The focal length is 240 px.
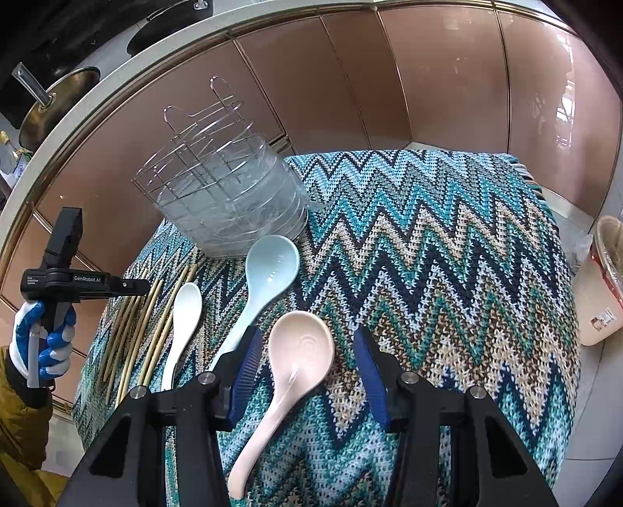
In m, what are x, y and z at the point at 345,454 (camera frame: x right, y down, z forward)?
(0.023, 0.111, 0.114)

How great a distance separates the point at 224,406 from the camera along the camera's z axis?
65 mm

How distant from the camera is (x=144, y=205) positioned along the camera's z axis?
1.361ft

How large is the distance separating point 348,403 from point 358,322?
57 mm

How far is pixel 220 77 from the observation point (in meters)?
0.371

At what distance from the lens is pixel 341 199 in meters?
0.245

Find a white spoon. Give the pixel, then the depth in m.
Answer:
(185, 320), 0.220 m

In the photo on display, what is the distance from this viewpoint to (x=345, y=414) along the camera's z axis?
13.0cm

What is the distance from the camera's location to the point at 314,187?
27.8 cm

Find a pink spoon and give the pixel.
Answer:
(296, 359)

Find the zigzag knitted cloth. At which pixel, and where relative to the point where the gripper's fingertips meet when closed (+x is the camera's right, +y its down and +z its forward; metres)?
(448, 250), offset (0.109, -0.053, 0.036)

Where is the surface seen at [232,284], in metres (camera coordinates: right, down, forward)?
(-0.076, 0.013, 0.235)

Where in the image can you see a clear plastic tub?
[238, 207]

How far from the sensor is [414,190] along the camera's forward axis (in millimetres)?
214

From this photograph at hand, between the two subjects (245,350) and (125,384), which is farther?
(125,384)

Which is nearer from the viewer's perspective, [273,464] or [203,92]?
[273,464]

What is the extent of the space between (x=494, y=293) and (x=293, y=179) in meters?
0.196

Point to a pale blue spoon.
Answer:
(269, 273)

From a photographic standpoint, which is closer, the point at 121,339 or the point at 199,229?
the point at 199,229

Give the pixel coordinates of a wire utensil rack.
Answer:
[203,144]

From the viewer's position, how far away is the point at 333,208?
0.242 metres

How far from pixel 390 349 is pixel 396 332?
0.012 meters

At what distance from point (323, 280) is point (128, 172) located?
1.518 feet
